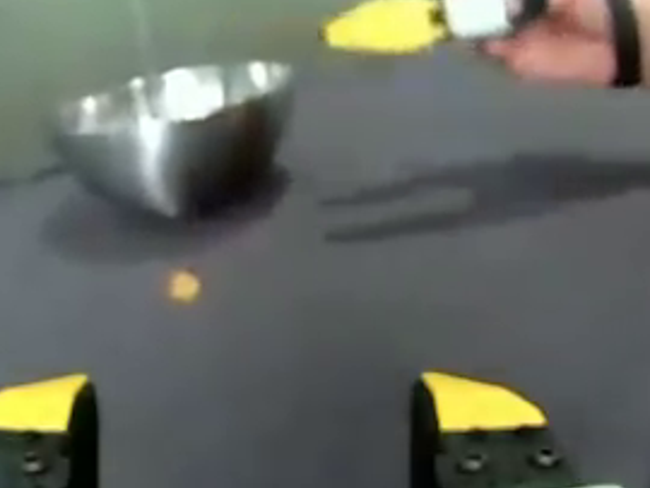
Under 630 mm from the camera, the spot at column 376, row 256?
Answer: yep
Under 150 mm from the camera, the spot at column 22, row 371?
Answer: nope
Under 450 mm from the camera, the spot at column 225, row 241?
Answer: yep
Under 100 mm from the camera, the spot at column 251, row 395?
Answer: nope
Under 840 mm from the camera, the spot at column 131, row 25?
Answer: yep
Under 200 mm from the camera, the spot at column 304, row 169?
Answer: nope
